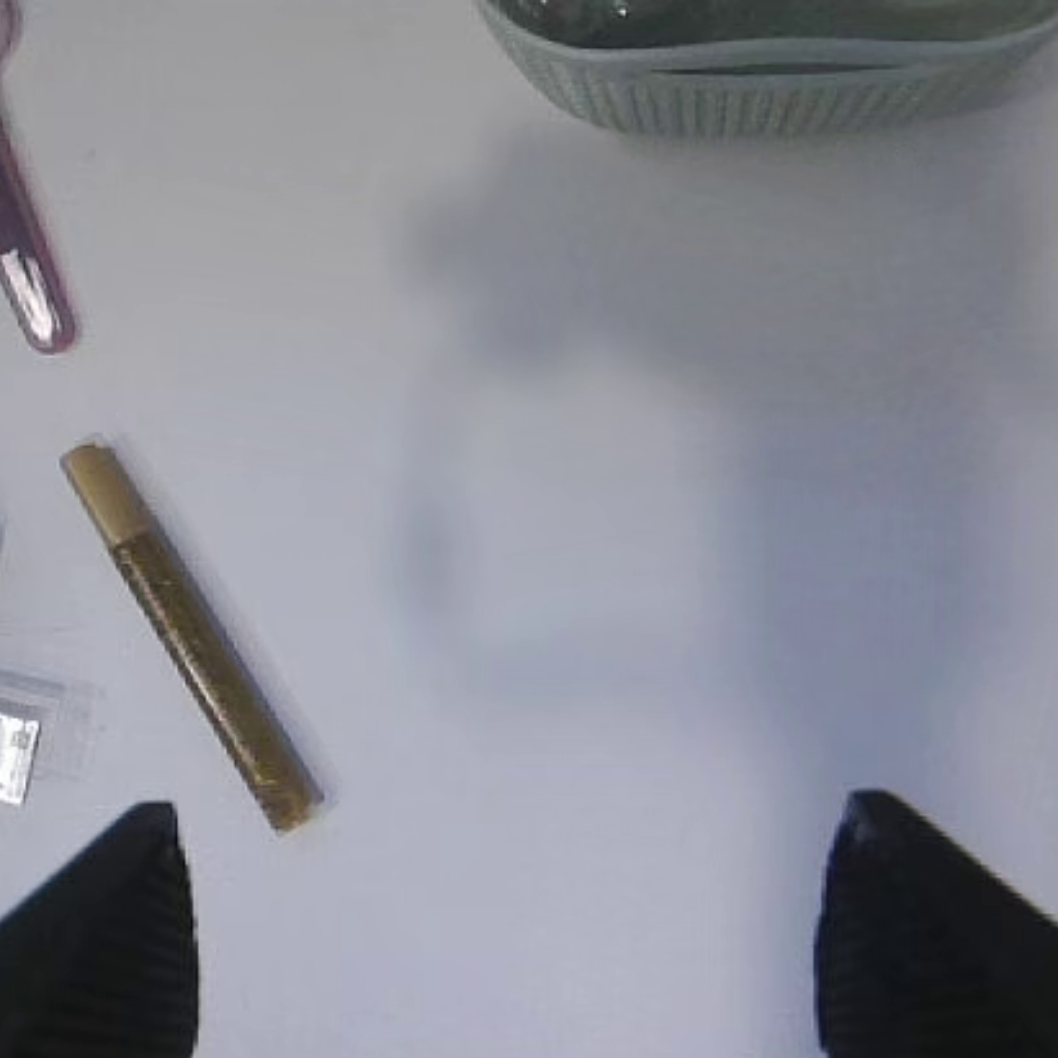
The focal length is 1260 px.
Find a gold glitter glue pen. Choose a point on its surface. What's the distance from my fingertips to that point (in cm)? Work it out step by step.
Where the fingertips would meet: at (498, 833), depth: about 12.1 cm
Gold glitter glue pen: at (212, 668), depth: about 37.3 cm
Ahead = object depth - fingertip depth = 37.3 - 12.1 = 25.2 cm
Right of the fingertips: about -8.7 cm
Down from the fingertips: about 0.4 cm
Total distance = sqrt(ahead^2 + right^2 + down^2) = sqrt(25.2^2 + (-8.7)^2 + 0.4^2) = 26.7 cm
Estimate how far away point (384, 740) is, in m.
0.377
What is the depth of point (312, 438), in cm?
38.0
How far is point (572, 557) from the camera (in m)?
0.369
